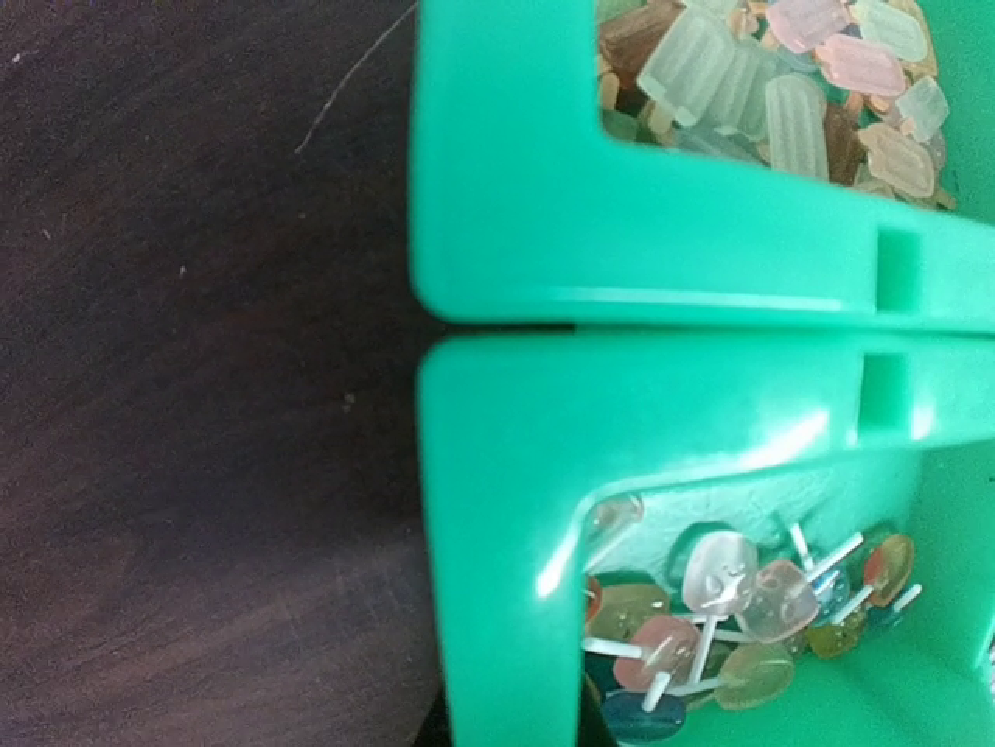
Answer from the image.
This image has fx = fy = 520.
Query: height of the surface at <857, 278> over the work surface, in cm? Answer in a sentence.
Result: Its height is 8.1 centimetres.
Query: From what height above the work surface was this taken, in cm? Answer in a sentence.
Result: It's 11.4 centimetres up.
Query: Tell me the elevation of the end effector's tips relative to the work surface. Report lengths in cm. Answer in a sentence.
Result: The drop is 3.5 centimetres.
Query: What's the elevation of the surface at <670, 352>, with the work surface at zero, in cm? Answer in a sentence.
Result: It's 7.9 centimetres up.
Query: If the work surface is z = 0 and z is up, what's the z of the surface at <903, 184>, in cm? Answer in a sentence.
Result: Its height is 1.5 centimetres.
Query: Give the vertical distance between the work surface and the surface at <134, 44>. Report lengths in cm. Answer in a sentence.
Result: It's 0.0 centimetres up.
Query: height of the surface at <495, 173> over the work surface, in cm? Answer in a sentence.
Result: Its height is 8.0 centimetres.
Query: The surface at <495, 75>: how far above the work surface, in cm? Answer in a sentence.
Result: It's 7.9 centimetres up.
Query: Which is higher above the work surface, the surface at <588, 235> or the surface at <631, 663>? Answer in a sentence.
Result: The surface at <588, 235> is higher.
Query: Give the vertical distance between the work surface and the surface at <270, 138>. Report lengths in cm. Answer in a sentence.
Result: Its height is 0.0 centimetres.
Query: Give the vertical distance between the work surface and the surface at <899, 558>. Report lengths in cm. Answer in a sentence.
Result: Its height is 1.5 centimetres.
